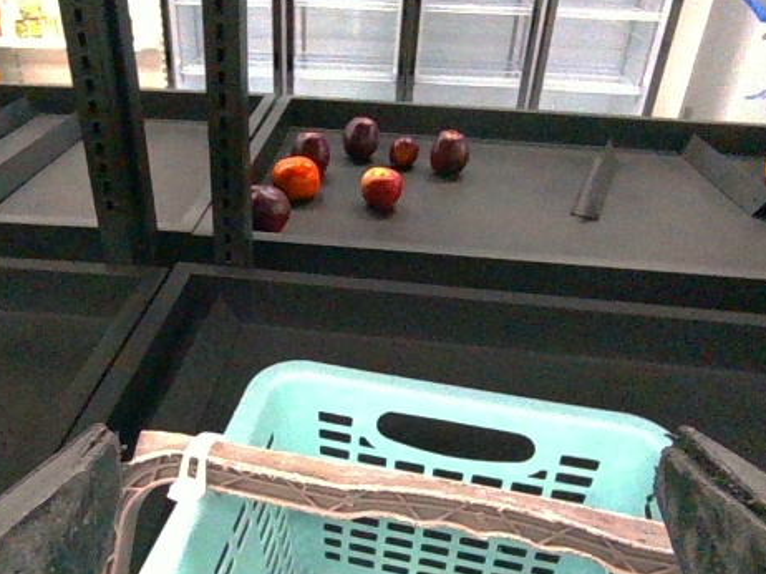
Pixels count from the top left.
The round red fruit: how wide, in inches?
2.9 inches
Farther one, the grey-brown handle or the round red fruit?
the round red fruit
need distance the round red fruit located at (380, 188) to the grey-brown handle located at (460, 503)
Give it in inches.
38.8 inches
